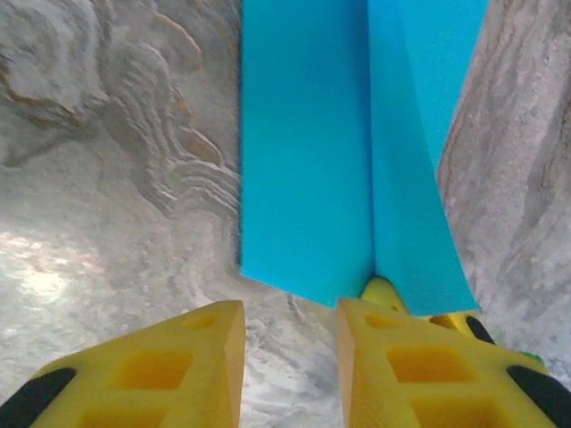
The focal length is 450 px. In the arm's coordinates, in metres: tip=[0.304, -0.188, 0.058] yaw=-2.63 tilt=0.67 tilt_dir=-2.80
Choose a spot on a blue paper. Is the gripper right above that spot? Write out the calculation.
Blue paper: pixel (340, 200)
Going straight down, the gripper lands at: (189, 217)
Offset right in the picture ~ 0.054 m
Offset up in the picture ~ -0.016 m (measured in the arm's xy plane; from this camera angle, the point appears above the landing spot)
Picture right, in the arm's axes = (cos(yaw), sin(yaw)) = (cos(-2.63), sin(-2.63)) = (-0.872, -0.490)
Picture up, in the arm's axes = (-sin(yaw), cos(yaw)) = (0.490, -0.872)
Move = offset right * picture right + offset up * picture up = 0.054 * (-0.872, -0.490) + (-0.016) * (0.490, -0.872) = (-0.055, -0.013) m
Target = tip + move = (0.304, -0.188) + (-0.055, -0.013) = (0.249, -0.201) m
Distance to move = sqrt((-0.055)**2 + (-0.013)**2) = 0.057 m
Lined up (within 0.02 m)? 0.057 >= 0.02, so no
